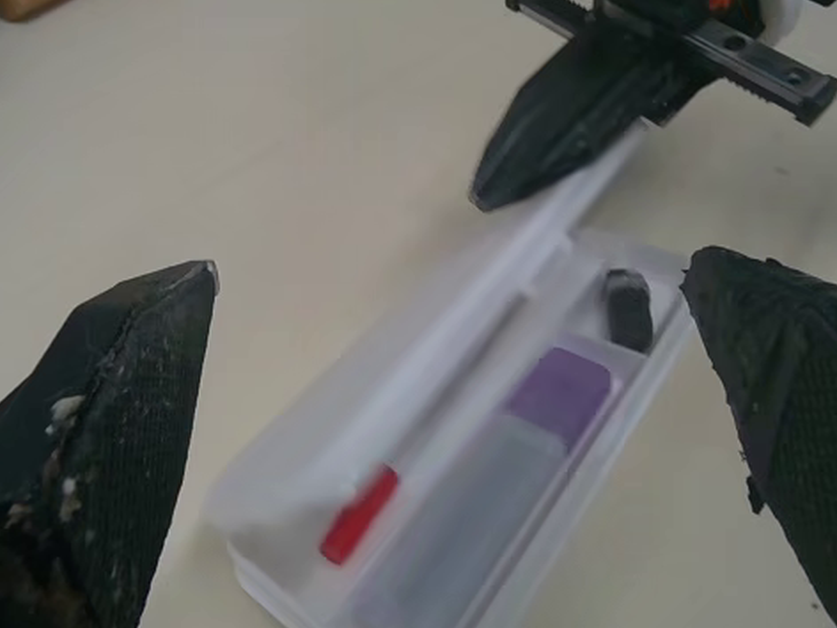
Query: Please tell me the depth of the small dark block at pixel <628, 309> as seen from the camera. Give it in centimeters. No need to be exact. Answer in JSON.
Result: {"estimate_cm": 27}
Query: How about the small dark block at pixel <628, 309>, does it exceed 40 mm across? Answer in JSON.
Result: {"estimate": false}
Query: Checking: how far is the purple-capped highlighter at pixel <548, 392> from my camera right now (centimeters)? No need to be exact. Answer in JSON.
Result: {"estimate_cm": 26}
